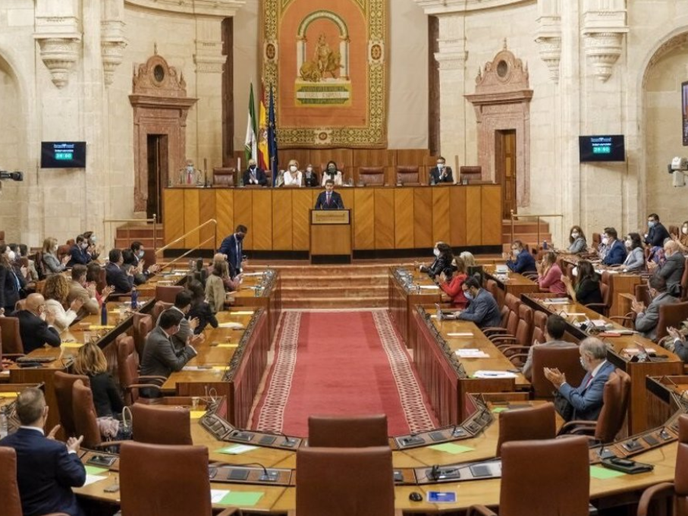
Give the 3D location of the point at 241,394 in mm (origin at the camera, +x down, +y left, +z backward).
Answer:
(1157, 865, -10599)

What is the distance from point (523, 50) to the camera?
25.9m

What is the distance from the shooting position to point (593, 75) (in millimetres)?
22967

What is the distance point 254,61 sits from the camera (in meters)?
28.1

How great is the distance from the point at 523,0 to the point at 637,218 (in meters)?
5.59

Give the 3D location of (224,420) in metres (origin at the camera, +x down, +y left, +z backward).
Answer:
(1.09, 0.80, -8.42)

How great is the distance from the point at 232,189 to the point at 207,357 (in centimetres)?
1210

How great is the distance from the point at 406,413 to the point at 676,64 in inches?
531

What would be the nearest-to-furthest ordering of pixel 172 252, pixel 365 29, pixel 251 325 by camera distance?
pixel 251 325 < pixel 172 252 < pixel 365 29

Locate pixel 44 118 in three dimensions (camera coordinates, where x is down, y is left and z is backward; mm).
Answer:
(-2519, 5422, -22650)

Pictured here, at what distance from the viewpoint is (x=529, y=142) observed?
25708 millimetres

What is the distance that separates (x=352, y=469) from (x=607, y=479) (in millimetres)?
1613

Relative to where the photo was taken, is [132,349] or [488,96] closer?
[132,349]

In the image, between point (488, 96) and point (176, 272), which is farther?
point (488, 96)

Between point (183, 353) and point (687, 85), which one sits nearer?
point (183, 353)

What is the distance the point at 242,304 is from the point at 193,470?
9.55m

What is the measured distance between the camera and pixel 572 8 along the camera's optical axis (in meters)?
23.0

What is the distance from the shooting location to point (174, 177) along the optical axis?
85.7 feet

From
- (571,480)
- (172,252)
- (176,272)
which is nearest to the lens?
(571,480)

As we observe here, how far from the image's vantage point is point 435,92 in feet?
91.2

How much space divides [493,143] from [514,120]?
2.59 ft

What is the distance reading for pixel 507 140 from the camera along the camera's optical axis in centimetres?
2669

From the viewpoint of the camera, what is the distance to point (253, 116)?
25.8m
